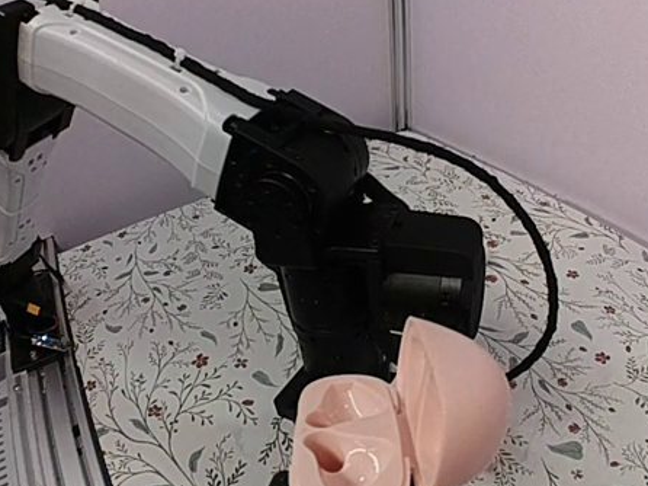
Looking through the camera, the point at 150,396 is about 19 inches away.
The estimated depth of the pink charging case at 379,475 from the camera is 3 inches.
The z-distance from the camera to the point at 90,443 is 17 inches.
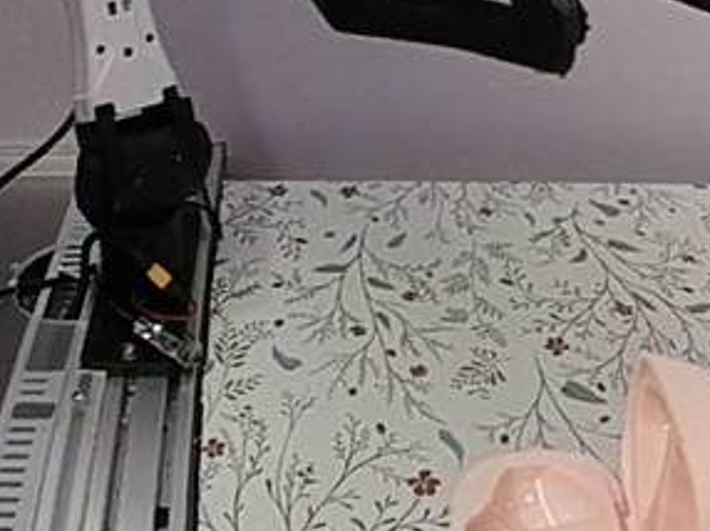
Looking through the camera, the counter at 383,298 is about 25 inches away.
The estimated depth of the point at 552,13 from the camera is 6 inches.
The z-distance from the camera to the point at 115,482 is 19 inches.
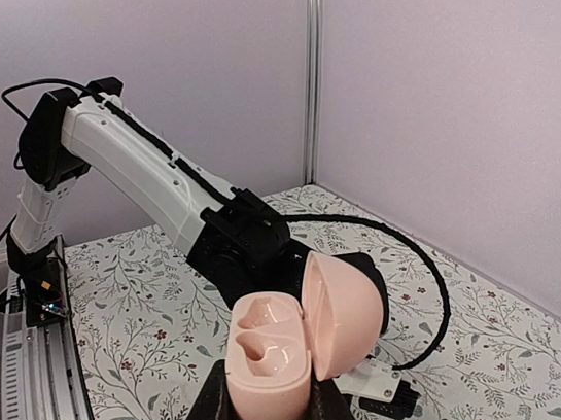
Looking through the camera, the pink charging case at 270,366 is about 3 inches away.
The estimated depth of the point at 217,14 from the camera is 29 inches.
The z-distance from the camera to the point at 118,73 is 27 inches.
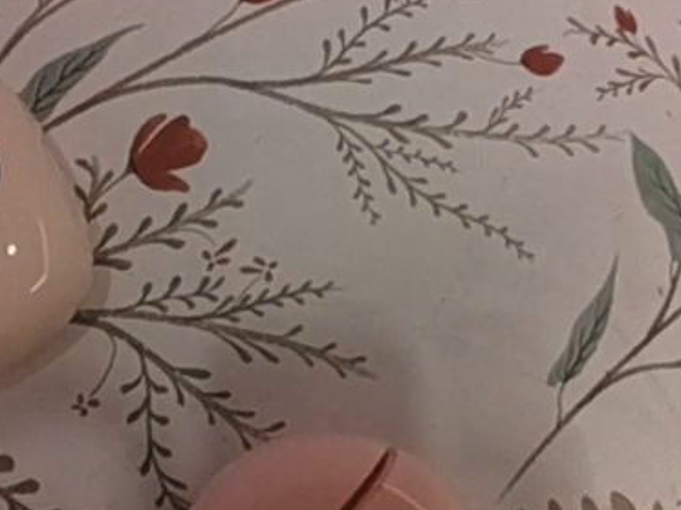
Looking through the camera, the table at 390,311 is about 4 inches away.
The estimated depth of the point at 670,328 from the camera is 5 inches.
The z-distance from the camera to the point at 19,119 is 4 inches.
